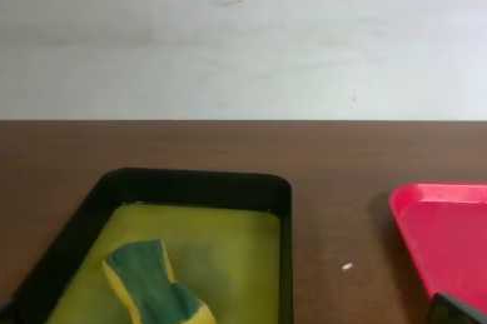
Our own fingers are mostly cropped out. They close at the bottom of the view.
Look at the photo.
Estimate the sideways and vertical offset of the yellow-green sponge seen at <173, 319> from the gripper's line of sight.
left by 3.6 cm and down by 13.1 cm
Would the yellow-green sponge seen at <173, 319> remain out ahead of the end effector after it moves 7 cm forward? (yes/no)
yes
